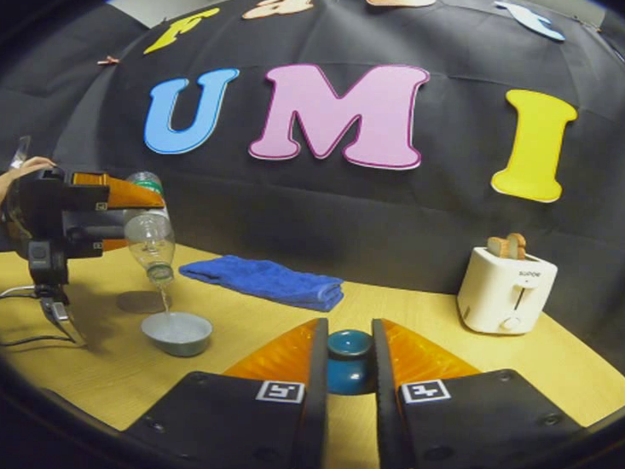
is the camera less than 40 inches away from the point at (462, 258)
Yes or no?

Yes

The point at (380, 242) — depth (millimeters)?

~542 millimeters

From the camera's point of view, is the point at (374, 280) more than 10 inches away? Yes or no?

Yes

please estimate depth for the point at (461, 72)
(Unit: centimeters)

~37.4 centimeters

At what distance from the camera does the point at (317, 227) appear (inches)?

~22.7 inches

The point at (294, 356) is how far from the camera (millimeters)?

~100 millimeters

